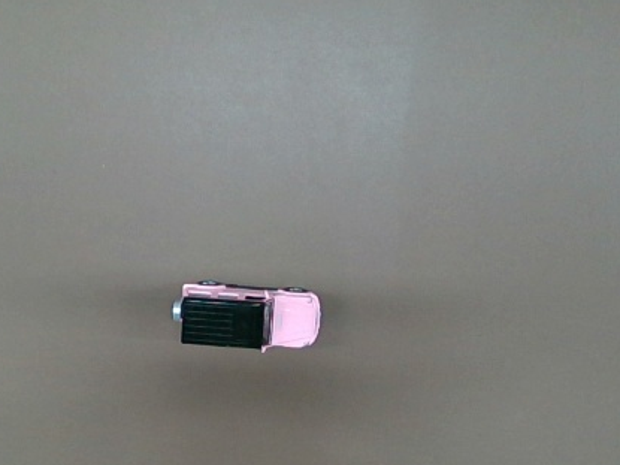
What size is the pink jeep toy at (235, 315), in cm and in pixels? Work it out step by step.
True size ≈ 13.0 cm
Endpoints: (172, 310), (319, 323)
Apparent size = sqrt((319 - 172)^2 + (323 - 310)^2) = 148 px
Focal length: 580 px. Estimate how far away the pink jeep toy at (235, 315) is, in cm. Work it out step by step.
Distance = focal length * true size / apparent size = 580 * 13.0 / 148 = 50.9 cm
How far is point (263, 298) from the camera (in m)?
0.500
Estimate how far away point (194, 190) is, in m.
0.536
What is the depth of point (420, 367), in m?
0.547
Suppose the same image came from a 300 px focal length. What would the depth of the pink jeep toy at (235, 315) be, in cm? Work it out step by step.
Distance = focal length * true size / apparent size = 300 * 13.0 / 148 = 26.4 cm
